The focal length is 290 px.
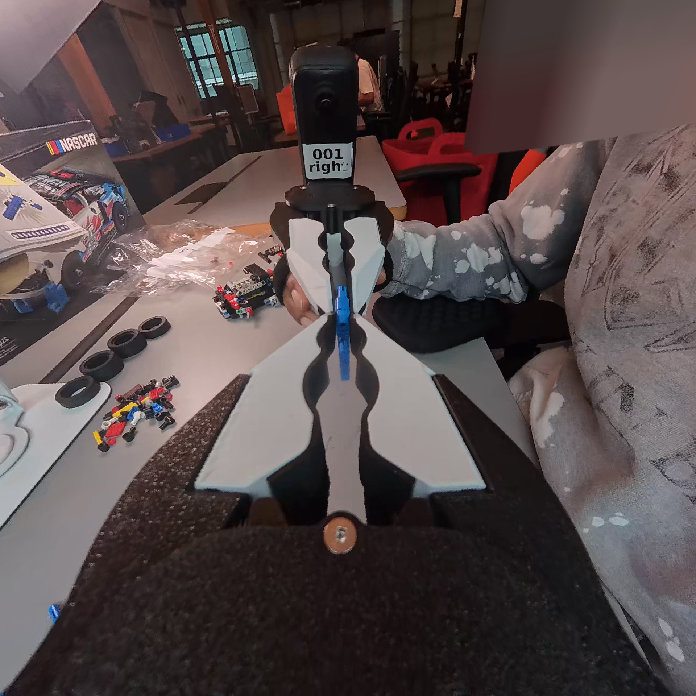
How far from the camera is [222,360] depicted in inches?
15.69

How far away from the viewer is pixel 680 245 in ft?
0.56

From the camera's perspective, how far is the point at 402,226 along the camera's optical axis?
1.202ft

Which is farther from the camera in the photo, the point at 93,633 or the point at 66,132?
the point at 66,132

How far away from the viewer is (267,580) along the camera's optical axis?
1.81 inches

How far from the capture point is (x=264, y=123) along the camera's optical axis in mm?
3027

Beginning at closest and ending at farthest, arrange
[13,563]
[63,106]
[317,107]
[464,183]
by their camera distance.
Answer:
[317,107], [13,563], [63,106], [464,183]

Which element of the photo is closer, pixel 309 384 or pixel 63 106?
pixel 309 384

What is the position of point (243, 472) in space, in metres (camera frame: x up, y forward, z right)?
(-0.028, 0.066, -0.024)

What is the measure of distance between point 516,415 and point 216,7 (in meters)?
7.03

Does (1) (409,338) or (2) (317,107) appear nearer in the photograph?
(2) (317,107)

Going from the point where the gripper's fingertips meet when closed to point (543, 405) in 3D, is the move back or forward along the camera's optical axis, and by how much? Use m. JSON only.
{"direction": "forward", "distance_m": 0.118}

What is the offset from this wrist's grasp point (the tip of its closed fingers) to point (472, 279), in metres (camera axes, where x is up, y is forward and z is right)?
(0.071, 0.212, 0.155)

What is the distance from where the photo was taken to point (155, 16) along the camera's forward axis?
386.3 cm

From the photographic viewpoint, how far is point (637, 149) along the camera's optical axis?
0.708ft

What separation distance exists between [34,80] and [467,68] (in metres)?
5.27

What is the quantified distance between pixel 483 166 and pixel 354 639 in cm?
115.5

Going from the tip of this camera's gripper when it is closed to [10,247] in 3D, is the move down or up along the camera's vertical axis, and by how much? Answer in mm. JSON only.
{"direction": "up", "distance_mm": 86}

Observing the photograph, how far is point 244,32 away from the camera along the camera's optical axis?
466.5 centimetres

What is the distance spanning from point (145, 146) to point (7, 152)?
3.00m

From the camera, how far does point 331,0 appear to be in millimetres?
4747

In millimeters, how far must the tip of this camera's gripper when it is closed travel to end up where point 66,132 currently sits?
692

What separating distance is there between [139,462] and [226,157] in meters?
4.76

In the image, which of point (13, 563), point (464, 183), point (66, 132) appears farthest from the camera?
point (464, 183)

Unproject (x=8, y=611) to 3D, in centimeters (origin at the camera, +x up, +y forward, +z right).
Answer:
(-19.6, 21.8, -25.3)

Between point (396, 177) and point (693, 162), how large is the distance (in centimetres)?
80.2

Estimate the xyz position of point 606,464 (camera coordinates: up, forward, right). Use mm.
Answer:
(-80, 201, 178)
